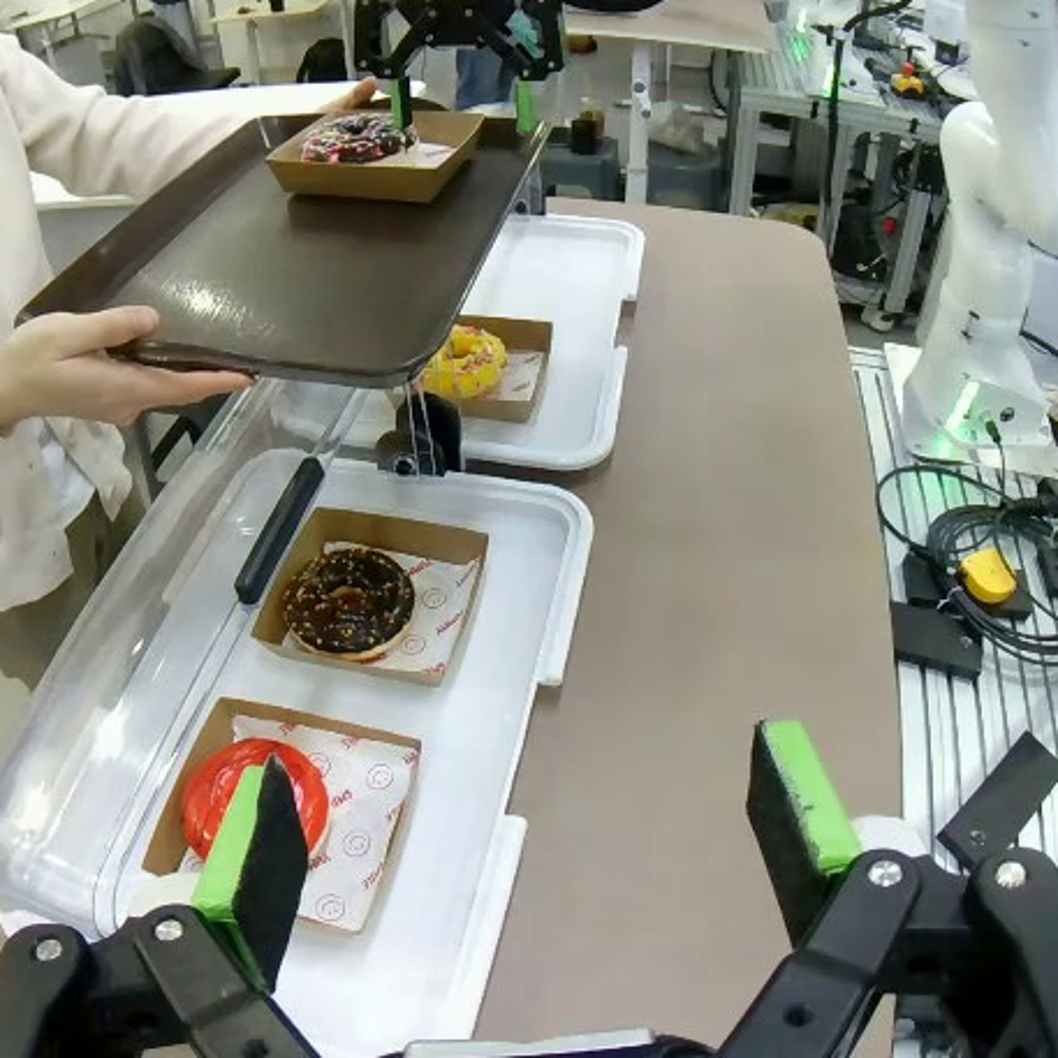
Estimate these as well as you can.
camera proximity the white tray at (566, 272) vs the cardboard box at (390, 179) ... the cardboard box
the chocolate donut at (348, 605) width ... 4 in
